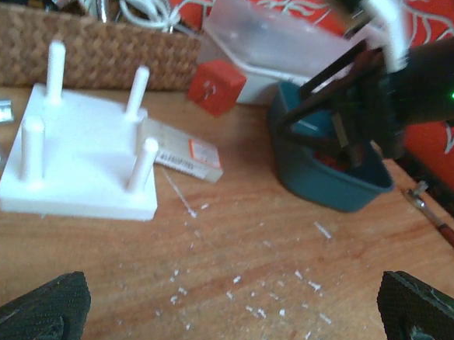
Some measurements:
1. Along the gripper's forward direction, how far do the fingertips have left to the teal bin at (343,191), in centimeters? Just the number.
27.1
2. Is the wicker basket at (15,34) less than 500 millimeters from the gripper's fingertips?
yep
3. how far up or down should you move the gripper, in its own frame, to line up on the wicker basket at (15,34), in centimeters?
up by 7.4
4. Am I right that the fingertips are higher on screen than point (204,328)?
yep
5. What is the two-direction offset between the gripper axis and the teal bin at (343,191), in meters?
right by 0.140 / down by 0.108
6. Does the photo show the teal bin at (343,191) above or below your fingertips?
above
